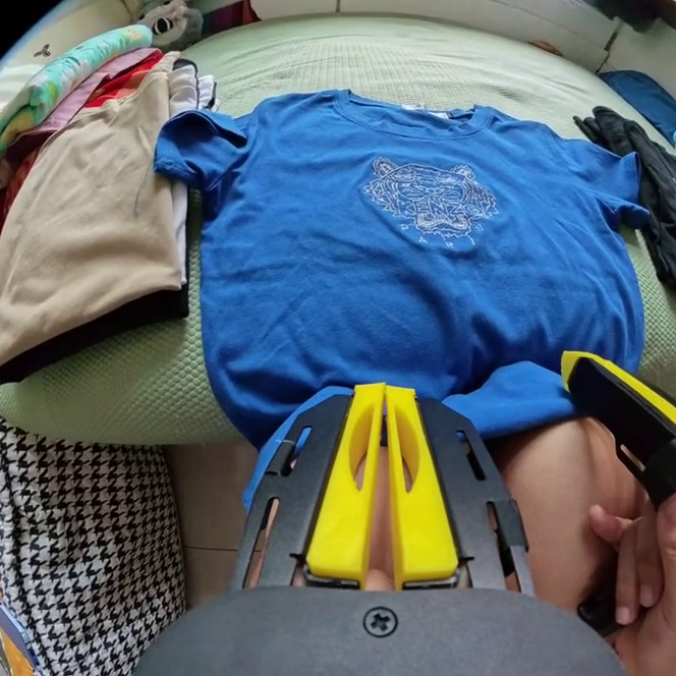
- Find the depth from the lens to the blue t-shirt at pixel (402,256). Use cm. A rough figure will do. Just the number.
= 23
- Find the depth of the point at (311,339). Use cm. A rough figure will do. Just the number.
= 22
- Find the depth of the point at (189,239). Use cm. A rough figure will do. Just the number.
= 25
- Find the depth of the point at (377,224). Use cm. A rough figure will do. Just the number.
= 24
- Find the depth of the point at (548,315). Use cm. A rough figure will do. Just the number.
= 20
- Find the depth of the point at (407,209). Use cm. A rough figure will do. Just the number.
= 25
